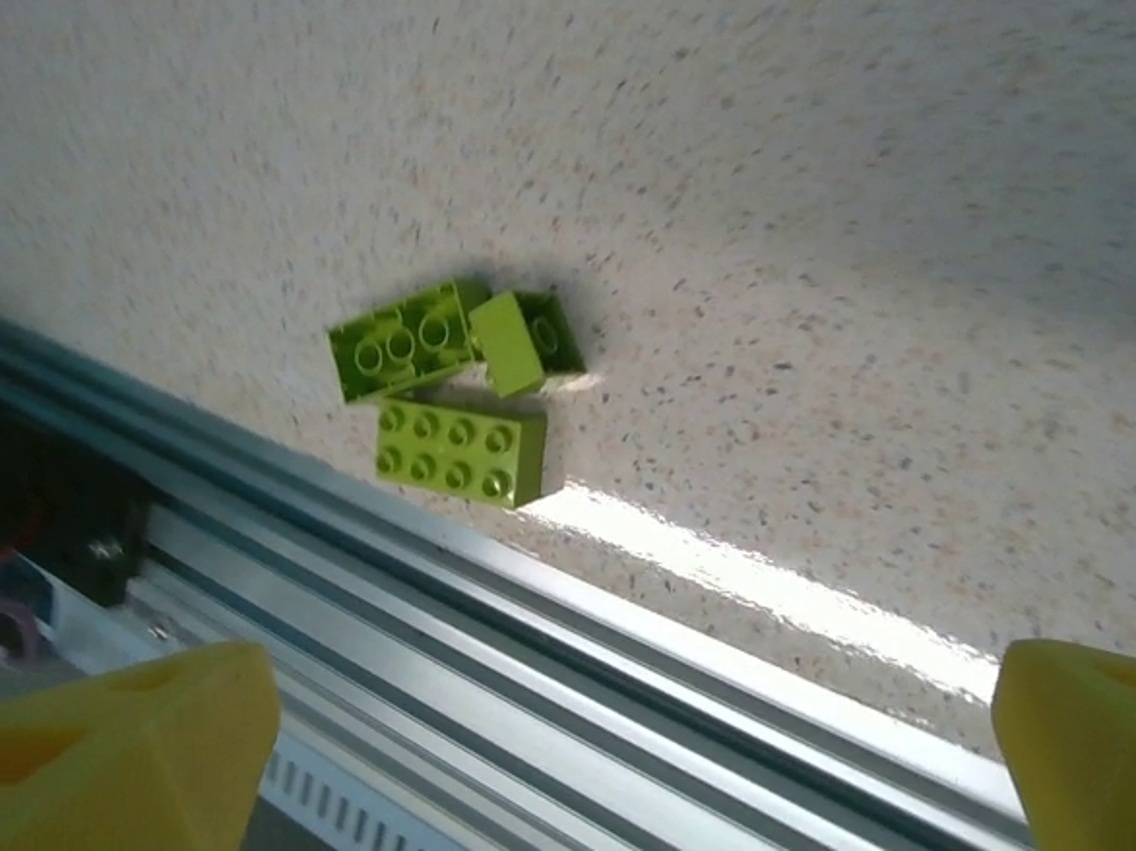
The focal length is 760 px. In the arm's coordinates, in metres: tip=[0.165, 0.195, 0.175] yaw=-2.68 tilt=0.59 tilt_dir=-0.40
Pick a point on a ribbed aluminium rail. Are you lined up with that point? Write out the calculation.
Ribbed aluminium rail: pixel (582, 644)
Where the gripper would land: (837, 491)
Gap right in the picture ~ -0.094 m
Gap up in the picture ~ -0.064 m
Picture right, in the arm's axes = (cos(yaw), sin(yaw)) = (cos(-2.68), sin(-2.68)) = (-0.895, -0.445)
Picture up, in the arm's axes = (-sin(yaw), cos(yaw)) = (0.445, -0.895)
Move = gap right * picture right + gap up * picture up = -0.094 * (-0.895, -0.445) + (-0.064) * (0.445, -0.895) = (0.056, 0.099) m
Target = tip + move = (0.165, 0.195) + (0.056, 0.099) = (0.221, 0.294) m
Length of the move = sqrt(0.056**2 + 0.099**2) = 0.114 m
Lined up (within 0.02 m)? 0.114 >= 0.02, so no
